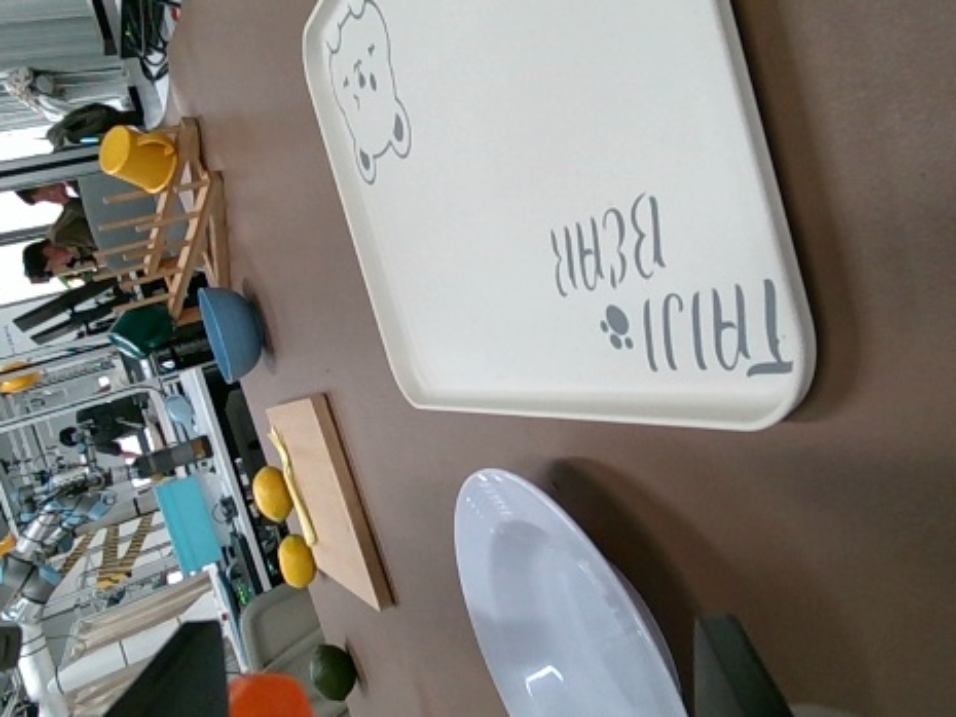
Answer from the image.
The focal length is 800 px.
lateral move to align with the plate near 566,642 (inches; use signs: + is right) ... +1.7
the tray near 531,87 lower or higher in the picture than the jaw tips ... higher
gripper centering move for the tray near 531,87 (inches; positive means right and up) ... +0.8, +5.7
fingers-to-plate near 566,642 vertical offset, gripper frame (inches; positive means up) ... -5.7
